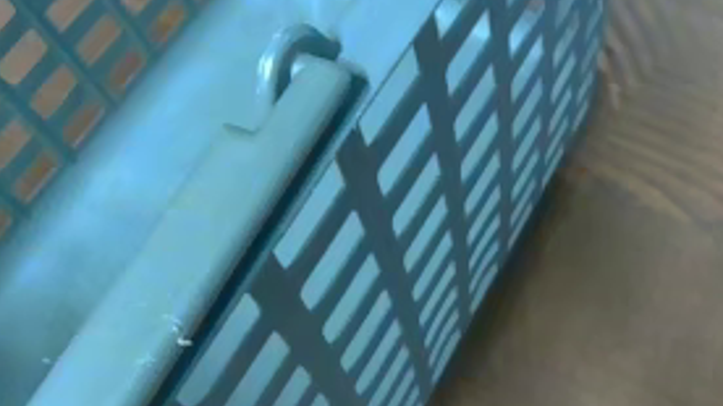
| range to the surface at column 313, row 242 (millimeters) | 187 |
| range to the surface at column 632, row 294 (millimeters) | 411 |
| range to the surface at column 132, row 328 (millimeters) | 143 |
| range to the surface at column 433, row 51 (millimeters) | 197 |
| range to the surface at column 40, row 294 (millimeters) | 467 |
